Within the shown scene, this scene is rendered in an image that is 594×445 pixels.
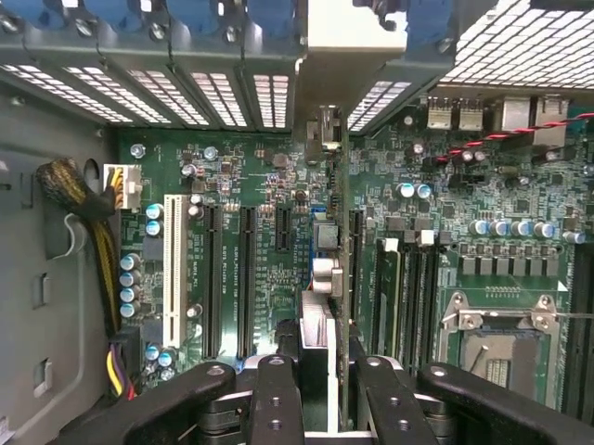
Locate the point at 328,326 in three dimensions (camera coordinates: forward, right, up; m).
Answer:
(0.122, 0.011, -0.033)

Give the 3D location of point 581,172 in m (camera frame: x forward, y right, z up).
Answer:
(0.221, 0.174, 0.033)

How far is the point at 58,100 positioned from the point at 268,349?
0.165 m

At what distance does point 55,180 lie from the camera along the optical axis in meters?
0.141

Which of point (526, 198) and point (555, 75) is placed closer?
point (555, 75)

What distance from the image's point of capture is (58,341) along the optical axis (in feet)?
0.553

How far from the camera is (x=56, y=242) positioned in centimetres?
16.4

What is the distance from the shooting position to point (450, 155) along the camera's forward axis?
193 millimetres

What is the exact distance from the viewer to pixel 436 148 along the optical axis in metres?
0.215

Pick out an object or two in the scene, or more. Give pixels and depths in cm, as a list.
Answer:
- motherboard (251, 167): 21.2 cm
- gpu (339, 278): 12.5 cm

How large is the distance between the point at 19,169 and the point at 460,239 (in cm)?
22.4

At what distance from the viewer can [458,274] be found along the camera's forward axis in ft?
0.726

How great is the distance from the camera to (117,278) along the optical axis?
20.7 centimetres

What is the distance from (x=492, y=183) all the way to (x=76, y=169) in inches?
8.62

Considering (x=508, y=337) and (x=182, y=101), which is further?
(x=508, y=337)

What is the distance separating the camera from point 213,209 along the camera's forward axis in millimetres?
208

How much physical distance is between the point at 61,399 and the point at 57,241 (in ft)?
0.247

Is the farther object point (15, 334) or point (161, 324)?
point (161, 324)
